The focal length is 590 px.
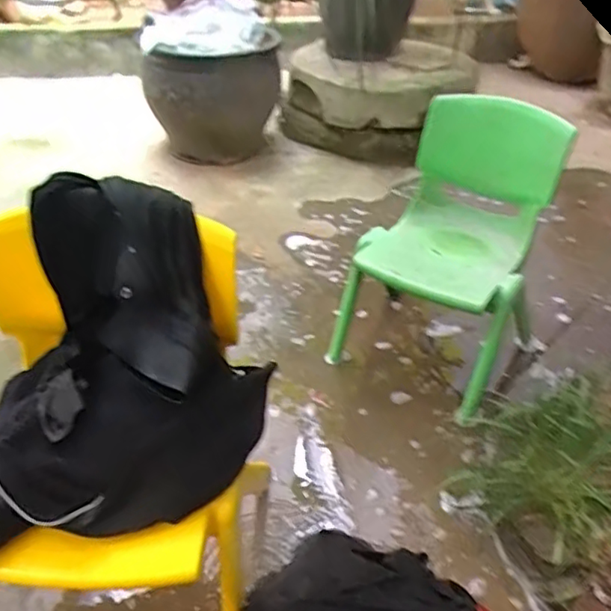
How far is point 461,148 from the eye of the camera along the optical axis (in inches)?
42.51

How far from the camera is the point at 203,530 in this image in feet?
2.056

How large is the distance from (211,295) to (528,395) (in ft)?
2.390

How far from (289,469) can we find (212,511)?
1.220 ft

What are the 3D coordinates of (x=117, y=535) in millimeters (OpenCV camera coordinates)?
(-191, 233, 600)

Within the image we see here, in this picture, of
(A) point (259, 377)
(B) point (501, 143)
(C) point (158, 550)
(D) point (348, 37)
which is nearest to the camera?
(C) point (158, 550)

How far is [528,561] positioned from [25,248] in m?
0.788

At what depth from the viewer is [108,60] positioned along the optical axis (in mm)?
2421

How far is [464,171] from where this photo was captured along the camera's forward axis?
110.3 cm

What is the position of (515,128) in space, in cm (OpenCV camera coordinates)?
(36.2, -30.5, 102.3)

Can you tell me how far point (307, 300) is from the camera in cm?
136.4

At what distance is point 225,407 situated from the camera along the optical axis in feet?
2.024

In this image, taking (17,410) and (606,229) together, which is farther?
(606,229)

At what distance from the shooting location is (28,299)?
2.253 ft

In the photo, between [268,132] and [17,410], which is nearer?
[17,410]

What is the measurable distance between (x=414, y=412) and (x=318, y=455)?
20.4 centimetres

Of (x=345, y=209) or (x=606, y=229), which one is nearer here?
(x=345, y=209)

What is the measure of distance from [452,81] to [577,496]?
130.3 centimetres

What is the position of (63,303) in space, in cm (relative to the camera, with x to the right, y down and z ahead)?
(-28.2, -0.3, 69.1)

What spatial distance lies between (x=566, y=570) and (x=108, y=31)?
252.1 centimetres

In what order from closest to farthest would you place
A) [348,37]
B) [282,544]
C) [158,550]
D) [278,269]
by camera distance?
[158,550] < [282,544] < [278,269] < [348,37]

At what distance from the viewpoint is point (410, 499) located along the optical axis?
95.8 centimetres

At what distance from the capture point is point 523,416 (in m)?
0.997
